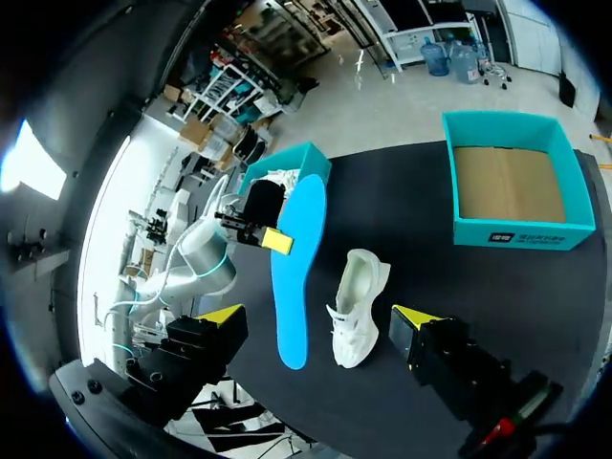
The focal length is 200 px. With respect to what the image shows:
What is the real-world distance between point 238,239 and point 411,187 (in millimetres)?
457

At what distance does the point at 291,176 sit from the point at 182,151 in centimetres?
441.3

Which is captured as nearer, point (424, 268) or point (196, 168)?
point (424, 268)

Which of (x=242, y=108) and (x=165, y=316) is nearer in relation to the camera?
(x=165, y=316)

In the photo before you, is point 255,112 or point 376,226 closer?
point 376,226

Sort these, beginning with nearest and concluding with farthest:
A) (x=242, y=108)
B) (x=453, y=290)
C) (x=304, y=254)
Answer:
(x=304, y=254), (x=453, y=290), (x=242, y=108)

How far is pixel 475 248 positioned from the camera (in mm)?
362

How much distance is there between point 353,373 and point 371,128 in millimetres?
1978

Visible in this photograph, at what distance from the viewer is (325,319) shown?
0.532 m

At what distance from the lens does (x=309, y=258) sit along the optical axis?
0.224 meters

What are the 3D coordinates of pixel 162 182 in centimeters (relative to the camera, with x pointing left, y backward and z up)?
(332.0, -318.6, 112.9)

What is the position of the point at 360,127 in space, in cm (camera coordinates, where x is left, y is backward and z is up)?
(-42.9, -182.6, 110.8)

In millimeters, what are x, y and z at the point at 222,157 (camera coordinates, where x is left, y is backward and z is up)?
(1379, -2476, 1115)

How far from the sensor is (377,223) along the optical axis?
540 mm

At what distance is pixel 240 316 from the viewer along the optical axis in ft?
0.317

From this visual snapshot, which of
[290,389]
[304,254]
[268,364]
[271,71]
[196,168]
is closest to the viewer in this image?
[304,254]

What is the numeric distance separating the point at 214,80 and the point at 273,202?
3609 millimetres

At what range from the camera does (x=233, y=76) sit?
221.9 centimetres

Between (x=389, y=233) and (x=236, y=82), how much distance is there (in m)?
3.449

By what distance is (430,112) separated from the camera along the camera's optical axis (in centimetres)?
138.7

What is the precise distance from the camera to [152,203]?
9.042 ft

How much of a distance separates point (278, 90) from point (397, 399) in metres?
3.476

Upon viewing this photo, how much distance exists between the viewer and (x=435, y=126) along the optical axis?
133.0cm
